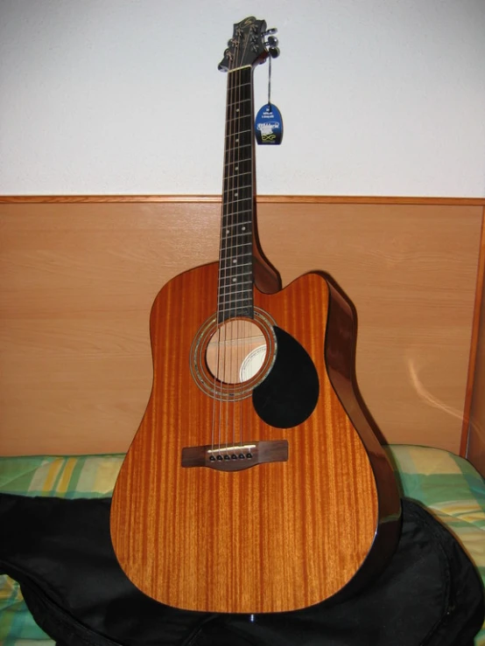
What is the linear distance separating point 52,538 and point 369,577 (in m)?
0.65

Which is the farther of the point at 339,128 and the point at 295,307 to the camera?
the point at 339,128

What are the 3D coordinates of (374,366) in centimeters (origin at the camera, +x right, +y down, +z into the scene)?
(37, 12, 139)

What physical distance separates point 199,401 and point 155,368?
0.12 meters

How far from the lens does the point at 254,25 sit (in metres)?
1.10

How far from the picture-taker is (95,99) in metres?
1.28

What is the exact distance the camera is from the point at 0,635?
844 mm

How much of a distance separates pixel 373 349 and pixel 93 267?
81cm

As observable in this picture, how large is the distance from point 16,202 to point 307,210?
0.77 metres

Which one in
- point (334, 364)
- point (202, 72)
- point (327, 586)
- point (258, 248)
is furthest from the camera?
point (202, 72)

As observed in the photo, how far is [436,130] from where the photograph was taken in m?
1.29

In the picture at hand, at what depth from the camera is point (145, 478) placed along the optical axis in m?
0.87

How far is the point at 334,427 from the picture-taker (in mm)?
788

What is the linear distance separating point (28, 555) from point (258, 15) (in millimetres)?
1363

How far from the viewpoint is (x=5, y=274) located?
1336 millimetres

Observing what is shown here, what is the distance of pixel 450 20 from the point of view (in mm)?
1254

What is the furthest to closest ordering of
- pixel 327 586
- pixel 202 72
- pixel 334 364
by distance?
pixel 202 72
pixel 334 364
pixel 327 586

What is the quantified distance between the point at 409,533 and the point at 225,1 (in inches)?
52.0

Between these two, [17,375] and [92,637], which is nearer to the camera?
[92,637]

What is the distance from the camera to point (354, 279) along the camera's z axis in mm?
1345

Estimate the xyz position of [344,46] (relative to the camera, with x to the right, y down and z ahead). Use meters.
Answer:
(0.26, -0.71, 1.27)

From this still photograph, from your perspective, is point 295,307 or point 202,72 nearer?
point 295,307

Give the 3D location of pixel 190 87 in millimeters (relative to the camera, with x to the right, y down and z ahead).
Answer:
(-136, -614, 1284)
